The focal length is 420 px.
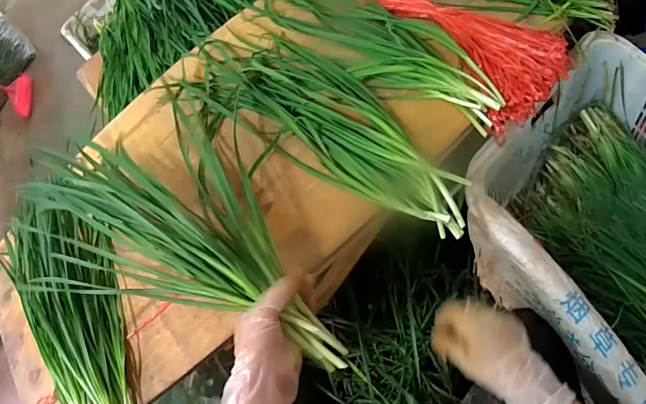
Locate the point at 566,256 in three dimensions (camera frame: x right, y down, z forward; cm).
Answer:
(43.1, 8.1, 64.5)

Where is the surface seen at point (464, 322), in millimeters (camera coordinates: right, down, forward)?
(148, 116, 400)

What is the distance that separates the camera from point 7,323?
526mm

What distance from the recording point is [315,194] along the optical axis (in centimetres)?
51.1

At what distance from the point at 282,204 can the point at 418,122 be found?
201 millimetres

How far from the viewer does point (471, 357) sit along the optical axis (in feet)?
1.259

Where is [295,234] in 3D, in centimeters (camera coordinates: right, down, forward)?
(-3.2, 3.8, 49.2)

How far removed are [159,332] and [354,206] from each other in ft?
0.916

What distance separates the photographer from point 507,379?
353 millimetres

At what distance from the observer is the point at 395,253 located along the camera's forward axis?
0.844 meters

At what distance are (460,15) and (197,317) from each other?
21.90 inches

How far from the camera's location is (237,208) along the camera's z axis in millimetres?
480

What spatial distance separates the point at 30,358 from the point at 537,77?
2.670 feet

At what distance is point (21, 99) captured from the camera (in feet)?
5.631

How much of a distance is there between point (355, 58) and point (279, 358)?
0.417m

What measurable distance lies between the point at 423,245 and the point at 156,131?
52.9 centimetres

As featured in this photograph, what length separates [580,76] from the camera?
610 millimetres

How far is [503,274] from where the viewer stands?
1.916 feet
